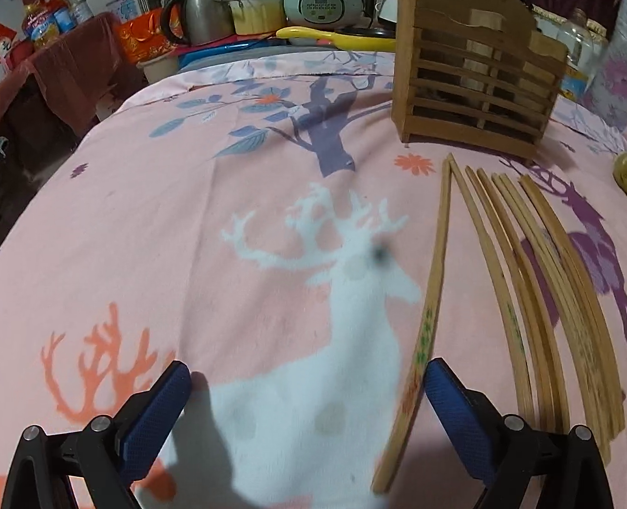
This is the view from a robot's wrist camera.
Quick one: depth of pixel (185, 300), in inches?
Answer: 5.1
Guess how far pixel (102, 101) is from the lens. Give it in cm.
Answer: 119.4
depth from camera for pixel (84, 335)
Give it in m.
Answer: 0.115
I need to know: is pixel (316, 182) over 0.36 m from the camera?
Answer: no
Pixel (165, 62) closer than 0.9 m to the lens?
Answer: no
